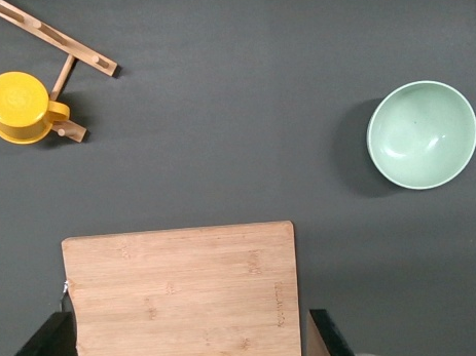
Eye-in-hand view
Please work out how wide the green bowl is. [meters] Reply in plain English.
0.132 meters

